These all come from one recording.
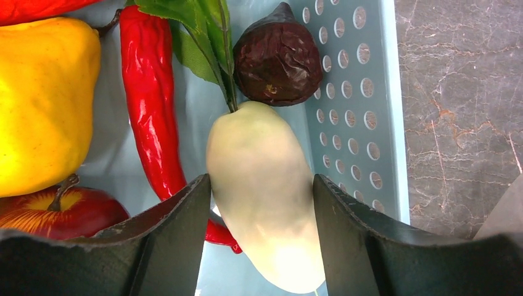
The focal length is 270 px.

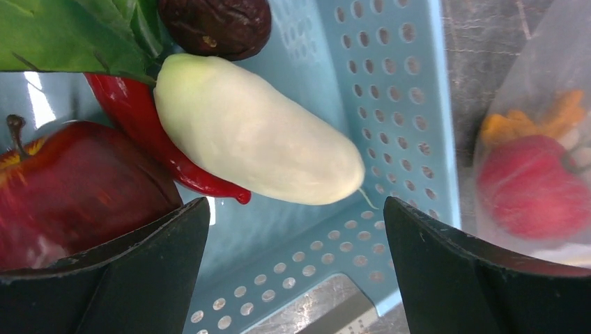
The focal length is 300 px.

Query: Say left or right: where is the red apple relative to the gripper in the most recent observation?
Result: Right
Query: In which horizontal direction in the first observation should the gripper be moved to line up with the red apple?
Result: Left
